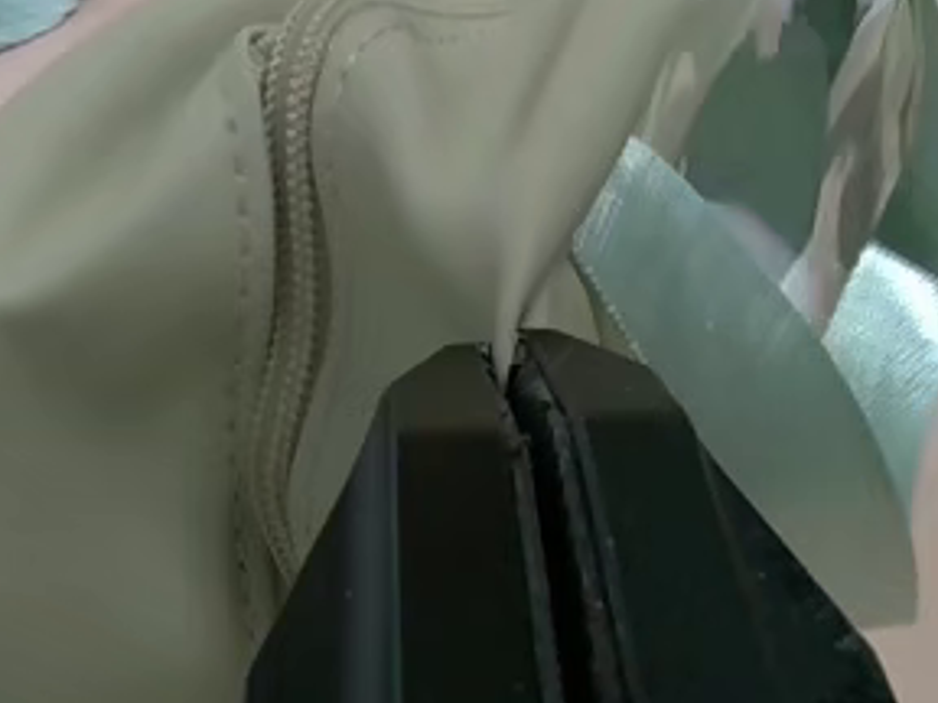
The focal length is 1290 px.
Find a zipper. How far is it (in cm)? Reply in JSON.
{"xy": [284, 53], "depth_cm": 11.8}
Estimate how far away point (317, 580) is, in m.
0.069
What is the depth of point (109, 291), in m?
0.117
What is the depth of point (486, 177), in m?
0.108
